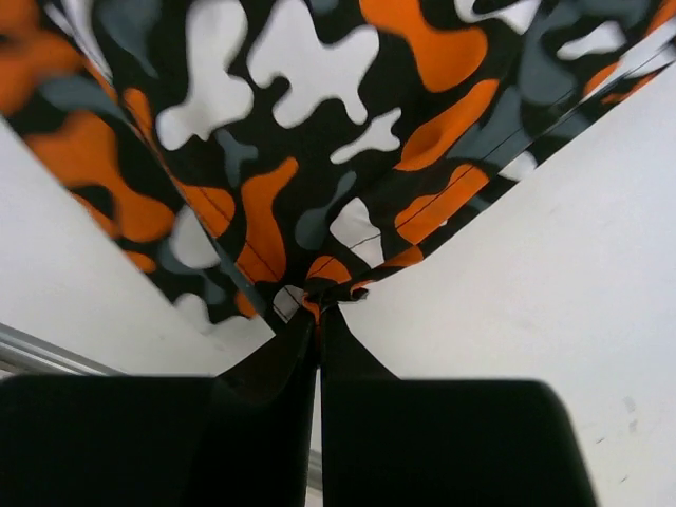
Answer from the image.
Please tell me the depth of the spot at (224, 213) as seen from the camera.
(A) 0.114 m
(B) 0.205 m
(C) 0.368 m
B
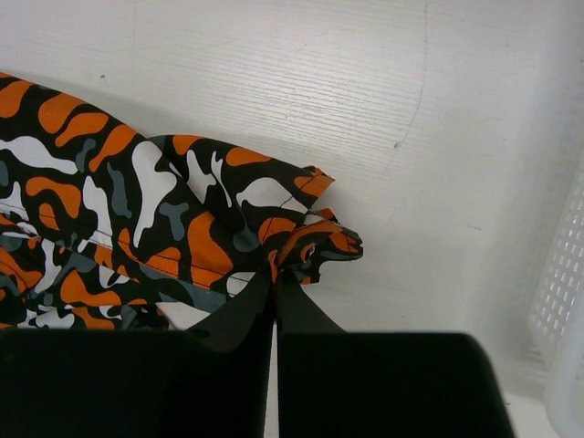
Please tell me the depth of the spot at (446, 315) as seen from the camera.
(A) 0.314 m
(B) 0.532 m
A
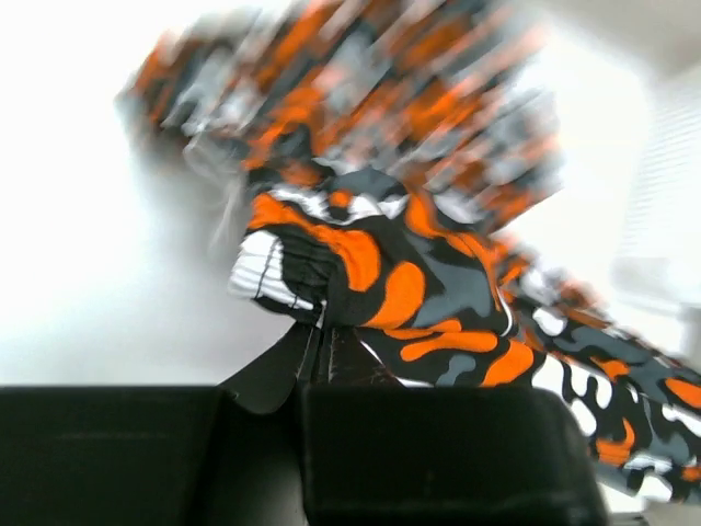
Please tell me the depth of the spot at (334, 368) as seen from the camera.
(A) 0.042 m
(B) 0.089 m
B
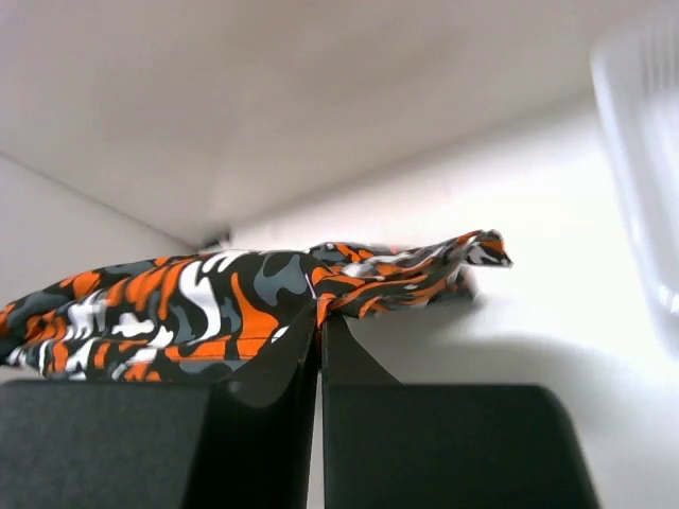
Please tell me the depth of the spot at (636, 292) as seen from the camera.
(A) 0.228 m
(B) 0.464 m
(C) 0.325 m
B
